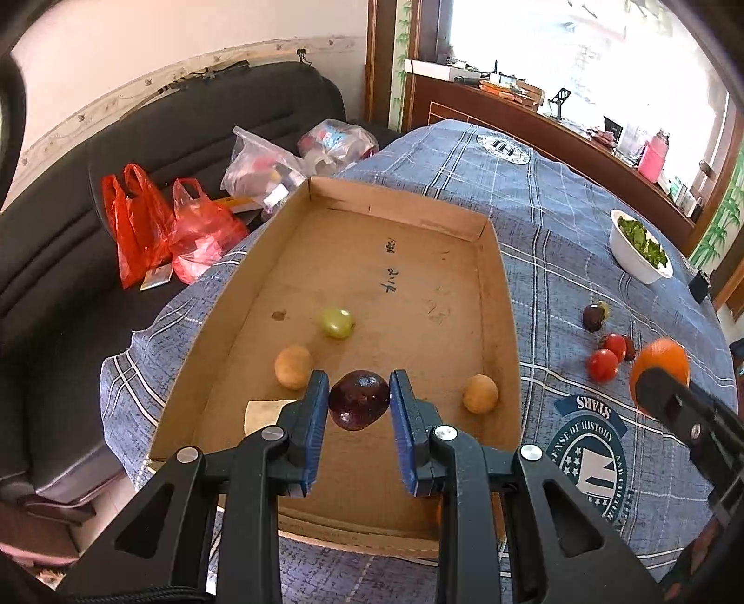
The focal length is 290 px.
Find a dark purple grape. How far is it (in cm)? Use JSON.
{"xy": [359, 404], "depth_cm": 11.4}
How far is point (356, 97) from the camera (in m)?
1.234
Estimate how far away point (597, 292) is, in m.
0.267
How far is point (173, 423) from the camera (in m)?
0.136
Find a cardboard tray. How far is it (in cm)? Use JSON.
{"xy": [500, 279], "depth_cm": 23.2}
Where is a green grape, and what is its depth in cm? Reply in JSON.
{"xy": [338, 322], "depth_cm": 20.1}
